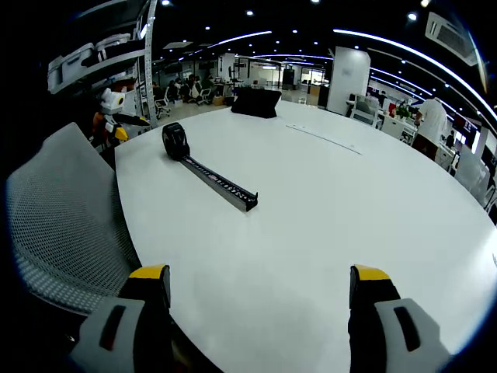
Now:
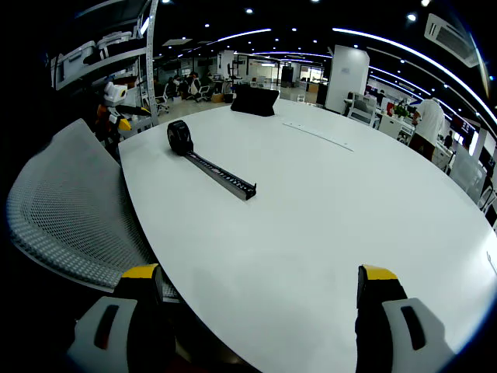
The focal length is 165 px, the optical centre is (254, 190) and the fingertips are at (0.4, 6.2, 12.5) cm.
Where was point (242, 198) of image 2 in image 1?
[242, 209]
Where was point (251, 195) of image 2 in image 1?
[251, 206]
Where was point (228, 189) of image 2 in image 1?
[226, 198]
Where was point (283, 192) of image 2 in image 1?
[287, 200]
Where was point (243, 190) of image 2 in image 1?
[243, 200]
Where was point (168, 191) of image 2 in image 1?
[161, 200]
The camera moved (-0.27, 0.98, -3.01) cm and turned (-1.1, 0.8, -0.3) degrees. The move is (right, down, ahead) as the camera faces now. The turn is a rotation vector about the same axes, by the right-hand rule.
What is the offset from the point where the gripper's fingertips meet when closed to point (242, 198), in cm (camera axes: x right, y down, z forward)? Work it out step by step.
Match in image 1: (242, 209)
Lens distortion: small
Without the rotation = (242, 209) rotated by (1.1, -0.8, 0.3) degrees = (240, 206)
Shift in y = 206 - 198 = 8 px, too small to triangulate
Depth by eye ≈ 28.4 cm
Right of the camera = (x - centre x) · depth / focal length = (242 - 254) · 28.4 / 165 = -2.1 cm
Down from the camera = (y - centre y) · depth / focal length = (198 - 190) · 28.4 / 165 = 1.4 cm
From the fingertips = (right, down, depth) - fingertips = (-2.1, 1.4, 28.4) - (0.4, 6.2, 12.5) = (-2.5, -4.8, 15.9) cm
Between the fingers? no
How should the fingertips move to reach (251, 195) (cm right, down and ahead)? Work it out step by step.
Match in image 1: (251, 206)
Lens distortion: small
Without the rotation = (251, 206) rotated by (1.1, -0.8, 0.3) degrees = (249, 203)
Shift in y = 203 - 195 = 8 px, too small to triangulate
Depth by eye ≈ 28.6 cm
Right of the camera = (x - centre x) · depth / focal length = (251 - 254) · 28.6 / 165 = -0.5 cm
Down from the camera = (y - centre y) · depth / focal length = (195 - 190) · 28.6 / 165 = 0.9 cm
From the fingertips = (right, down, depth) - fingertips = (-0.5, 0.9, 28.6) - (0.4, 6.2, 12.5) = (-0.9, -5.3, 16.1) cm
Between the fingers? no
